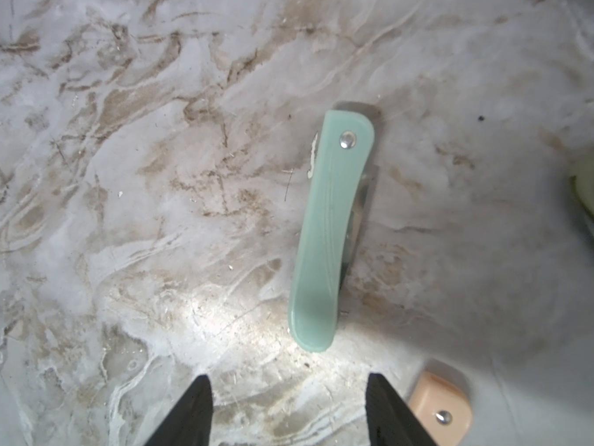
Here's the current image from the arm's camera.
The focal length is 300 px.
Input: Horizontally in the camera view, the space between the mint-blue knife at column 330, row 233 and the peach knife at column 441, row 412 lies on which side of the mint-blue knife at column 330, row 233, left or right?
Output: right
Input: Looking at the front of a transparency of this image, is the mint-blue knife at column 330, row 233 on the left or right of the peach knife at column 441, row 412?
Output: left
